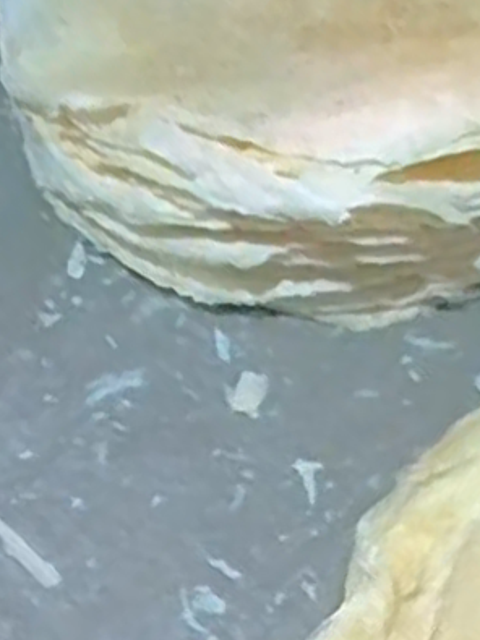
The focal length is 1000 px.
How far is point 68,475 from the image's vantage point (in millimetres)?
516

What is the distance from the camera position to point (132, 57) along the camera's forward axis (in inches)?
23.42

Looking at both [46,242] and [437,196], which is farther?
[46,242]

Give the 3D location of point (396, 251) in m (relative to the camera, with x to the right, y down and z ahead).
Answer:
(0.081, -0.036, 0.524)

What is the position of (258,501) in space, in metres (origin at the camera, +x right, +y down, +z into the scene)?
(0.009, 0.093, 0.517)

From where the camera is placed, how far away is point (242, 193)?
0.495m

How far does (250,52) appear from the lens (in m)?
0.593

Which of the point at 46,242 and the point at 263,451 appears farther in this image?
the point at 46,242

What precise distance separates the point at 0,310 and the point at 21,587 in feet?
0.531

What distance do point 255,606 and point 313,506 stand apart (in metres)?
0.060

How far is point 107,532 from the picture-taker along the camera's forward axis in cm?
50.4

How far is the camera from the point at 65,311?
1.864ft

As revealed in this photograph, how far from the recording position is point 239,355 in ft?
1.833

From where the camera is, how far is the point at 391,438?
535 mm

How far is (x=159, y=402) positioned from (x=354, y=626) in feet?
0.517

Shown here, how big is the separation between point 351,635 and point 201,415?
0.142 meters

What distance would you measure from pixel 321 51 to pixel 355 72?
0.032 meters

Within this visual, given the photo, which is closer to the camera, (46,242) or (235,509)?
(235,509)

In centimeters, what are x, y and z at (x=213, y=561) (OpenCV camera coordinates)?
(-1.4, 12.0, 50.1)

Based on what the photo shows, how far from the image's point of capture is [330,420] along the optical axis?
54.2 centimetres

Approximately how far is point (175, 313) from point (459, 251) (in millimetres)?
161
